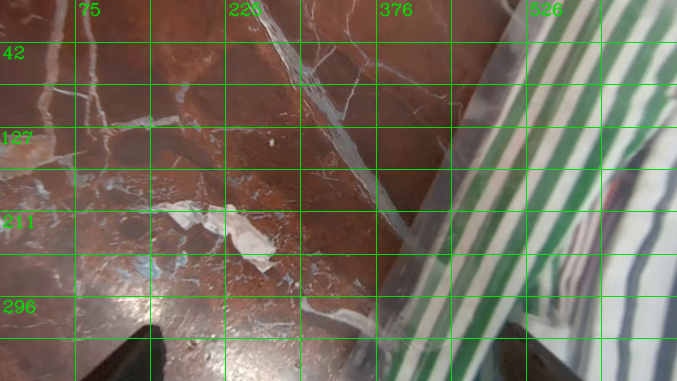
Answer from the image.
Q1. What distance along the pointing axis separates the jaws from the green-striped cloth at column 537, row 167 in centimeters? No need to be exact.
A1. about 6 cm

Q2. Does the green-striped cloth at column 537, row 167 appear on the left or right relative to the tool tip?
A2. right

